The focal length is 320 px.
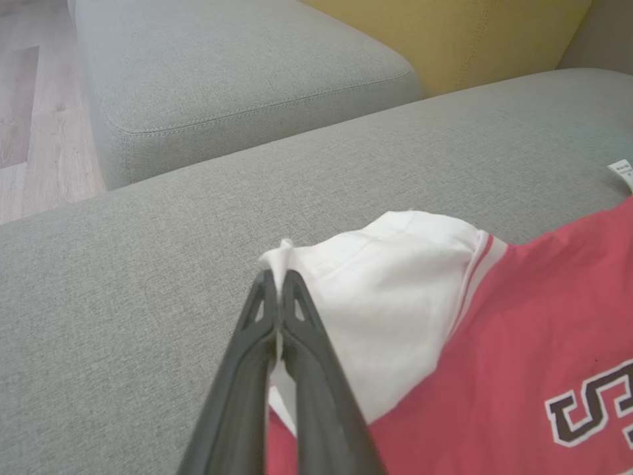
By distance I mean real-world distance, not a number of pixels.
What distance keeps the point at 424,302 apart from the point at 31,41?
7.291ft

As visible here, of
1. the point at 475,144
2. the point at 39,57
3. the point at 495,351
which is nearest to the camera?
the point at 495,351

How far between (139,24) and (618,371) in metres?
0.82

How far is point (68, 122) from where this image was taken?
944mm

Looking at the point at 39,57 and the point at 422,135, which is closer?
the point at 422,135

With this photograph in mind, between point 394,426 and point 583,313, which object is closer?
point 394,426

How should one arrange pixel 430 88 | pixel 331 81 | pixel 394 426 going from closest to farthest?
pixel 394 426
pixel 331 81
pixel 430 88

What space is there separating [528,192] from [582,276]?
84 millimetres

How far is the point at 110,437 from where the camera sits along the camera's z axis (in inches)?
5.60

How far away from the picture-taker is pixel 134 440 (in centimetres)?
14.3

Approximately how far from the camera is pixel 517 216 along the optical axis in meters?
0.26

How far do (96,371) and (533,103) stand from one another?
0.51 m

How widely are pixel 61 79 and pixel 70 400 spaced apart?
1.52 metres

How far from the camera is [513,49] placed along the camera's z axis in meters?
0.59

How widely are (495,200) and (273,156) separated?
191 mm

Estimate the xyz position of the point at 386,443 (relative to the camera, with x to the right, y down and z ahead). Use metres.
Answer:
(0.031, 0.093, 0.151)

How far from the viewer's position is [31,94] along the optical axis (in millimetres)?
1057

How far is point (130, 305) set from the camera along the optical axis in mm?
187

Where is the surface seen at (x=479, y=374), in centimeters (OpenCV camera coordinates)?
(8.2, 6.9, 17.4)

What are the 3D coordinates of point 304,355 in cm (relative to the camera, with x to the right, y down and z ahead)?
(-0.3, 2.6, 7.3)

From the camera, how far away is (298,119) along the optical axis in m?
0.49

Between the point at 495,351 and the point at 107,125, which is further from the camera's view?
the point at 107,125

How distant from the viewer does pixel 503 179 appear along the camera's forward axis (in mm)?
287
